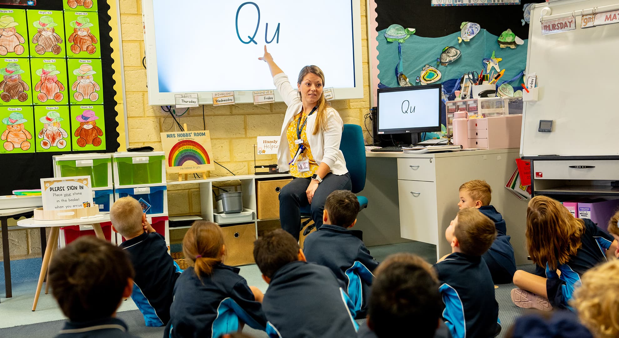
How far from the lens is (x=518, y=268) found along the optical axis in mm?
3279

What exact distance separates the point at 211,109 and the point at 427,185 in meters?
1.80

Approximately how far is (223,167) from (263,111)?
567 mm

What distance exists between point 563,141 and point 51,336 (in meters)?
2.98

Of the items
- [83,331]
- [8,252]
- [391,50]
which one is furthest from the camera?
[391,50]

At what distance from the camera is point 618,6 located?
279 centimetres

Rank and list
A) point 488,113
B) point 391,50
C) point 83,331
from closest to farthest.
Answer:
point 83,331
point 488,113
point 391,50

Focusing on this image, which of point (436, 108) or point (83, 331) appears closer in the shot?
point (83, 331)

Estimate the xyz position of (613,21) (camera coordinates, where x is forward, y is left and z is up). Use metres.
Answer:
(2.83, -1.71, 0.83)

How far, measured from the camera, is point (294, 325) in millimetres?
1538

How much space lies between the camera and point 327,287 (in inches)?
61.8

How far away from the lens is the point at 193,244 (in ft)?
6.10

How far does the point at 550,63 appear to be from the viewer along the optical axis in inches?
124

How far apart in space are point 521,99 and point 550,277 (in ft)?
5.93

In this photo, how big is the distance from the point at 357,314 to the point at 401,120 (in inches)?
74.0

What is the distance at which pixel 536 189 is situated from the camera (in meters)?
3.14

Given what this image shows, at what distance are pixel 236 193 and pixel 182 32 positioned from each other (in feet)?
4.18

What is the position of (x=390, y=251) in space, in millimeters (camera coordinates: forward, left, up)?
(3938, -633, -643)

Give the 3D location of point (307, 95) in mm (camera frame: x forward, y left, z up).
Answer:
(3148, 13, 461)

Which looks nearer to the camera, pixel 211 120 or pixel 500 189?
pixel 500 189

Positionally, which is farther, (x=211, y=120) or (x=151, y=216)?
(x=211, y=120)

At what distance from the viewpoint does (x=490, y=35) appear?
4723 mm

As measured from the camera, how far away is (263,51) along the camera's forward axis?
3.99m
